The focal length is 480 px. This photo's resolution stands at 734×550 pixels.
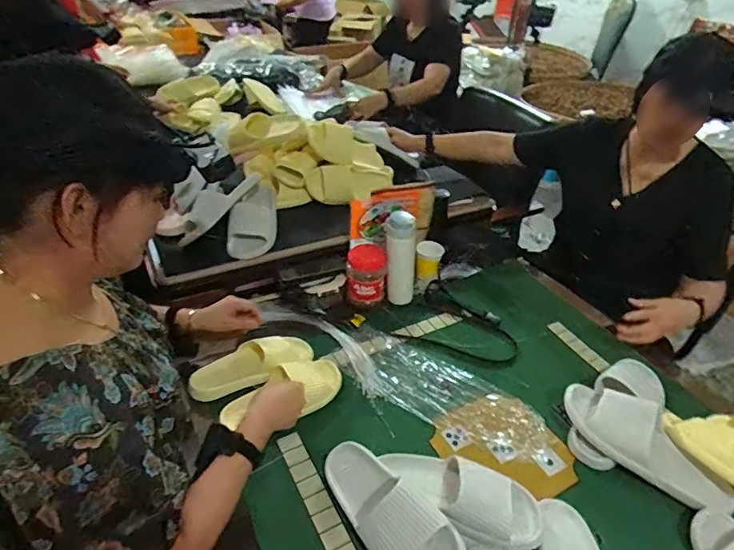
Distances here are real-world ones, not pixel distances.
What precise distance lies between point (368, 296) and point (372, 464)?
423 millimetres

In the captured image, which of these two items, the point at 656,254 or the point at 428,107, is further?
the point at 428,107

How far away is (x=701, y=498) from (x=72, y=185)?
96.0 centimetres

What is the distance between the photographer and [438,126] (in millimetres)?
1841

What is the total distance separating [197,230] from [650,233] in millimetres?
1131

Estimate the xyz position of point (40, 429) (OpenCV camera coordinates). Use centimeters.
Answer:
(-34.3, 16.3, 50.6)

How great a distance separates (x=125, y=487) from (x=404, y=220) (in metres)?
0.69

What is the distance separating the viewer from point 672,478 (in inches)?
30.01

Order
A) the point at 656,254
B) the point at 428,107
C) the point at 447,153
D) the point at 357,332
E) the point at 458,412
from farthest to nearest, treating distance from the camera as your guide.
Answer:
the point at 428,107 > the point at 447,153 > the point at 656,254 > the point at 357,332 > the point at 458,412

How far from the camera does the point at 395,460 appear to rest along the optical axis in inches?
30.44

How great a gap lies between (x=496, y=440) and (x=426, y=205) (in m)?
0.56

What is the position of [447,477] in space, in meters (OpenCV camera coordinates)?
(0.124, 0.313, 0.744)

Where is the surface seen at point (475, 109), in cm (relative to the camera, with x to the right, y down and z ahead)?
(39.5, -60.5, 175.5)

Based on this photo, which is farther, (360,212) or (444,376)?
(360,212)

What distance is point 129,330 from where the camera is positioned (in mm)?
682

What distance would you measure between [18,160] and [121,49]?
5.033ft

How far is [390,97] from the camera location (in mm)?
1711

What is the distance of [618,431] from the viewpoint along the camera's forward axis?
2.686ft

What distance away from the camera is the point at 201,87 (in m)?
1.73

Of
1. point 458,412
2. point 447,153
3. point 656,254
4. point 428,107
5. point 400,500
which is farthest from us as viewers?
point 428,107

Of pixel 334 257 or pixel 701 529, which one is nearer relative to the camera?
pixel 701 529

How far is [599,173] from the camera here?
1.30 meters

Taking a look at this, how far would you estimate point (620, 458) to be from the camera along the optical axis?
0.80 m
